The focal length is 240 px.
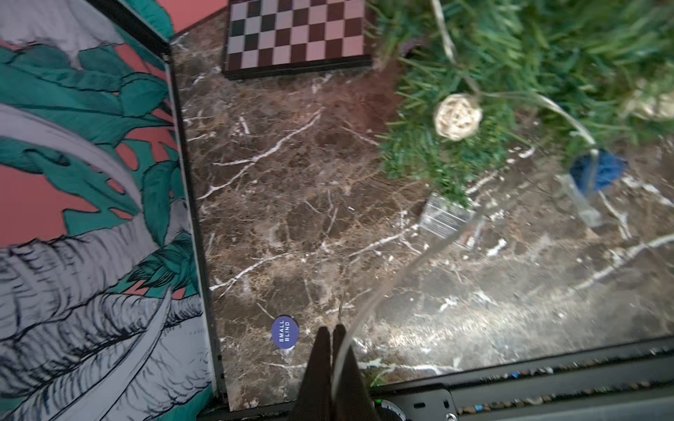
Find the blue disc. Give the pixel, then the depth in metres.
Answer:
[284, 332], 0.386 metres

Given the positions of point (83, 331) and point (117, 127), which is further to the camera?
point (117, 127)

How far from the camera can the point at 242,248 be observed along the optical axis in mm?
426

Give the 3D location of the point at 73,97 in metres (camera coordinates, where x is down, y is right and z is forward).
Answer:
(-0.153, -0.393, 0.359)

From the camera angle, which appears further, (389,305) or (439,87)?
(389,305)

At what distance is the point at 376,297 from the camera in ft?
1.183

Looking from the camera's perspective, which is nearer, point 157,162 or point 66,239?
point 66,239

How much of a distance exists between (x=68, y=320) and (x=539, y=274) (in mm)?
600

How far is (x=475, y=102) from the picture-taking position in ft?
0.509

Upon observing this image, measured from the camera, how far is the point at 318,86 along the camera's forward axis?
42.9 centimetres

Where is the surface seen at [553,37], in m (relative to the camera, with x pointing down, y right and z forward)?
(-0.106, 0.150, 0.159)

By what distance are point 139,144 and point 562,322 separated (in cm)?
72.3

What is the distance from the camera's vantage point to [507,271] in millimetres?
327

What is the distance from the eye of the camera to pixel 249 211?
432mm

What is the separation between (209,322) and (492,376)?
1.620 ft

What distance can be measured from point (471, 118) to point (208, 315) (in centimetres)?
54.8

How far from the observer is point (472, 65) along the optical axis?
0.426 feet

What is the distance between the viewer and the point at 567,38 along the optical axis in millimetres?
159
